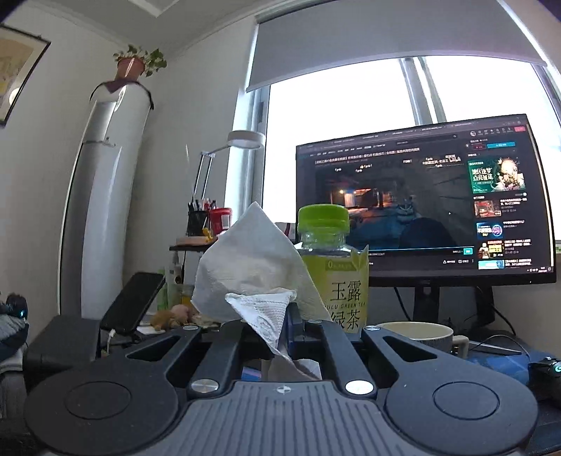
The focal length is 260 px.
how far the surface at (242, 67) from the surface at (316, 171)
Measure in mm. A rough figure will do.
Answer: around 798mm
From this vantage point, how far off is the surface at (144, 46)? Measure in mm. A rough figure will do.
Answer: around 998mm
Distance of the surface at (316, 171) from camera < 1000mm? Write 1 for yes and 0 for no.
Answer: 1
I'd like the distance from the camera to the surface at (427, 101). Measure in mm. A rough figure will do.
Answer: around 677mm
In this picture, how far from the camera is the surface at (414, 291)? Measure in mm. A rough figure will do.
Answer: around 546mm
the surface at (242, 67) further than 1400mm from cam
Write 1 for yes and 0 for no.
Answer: 0
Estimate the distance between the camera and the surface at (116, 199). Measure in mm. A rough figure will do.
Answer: around 948mm
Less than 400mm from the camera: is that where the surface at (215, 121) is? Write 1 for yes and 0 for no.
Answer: 0
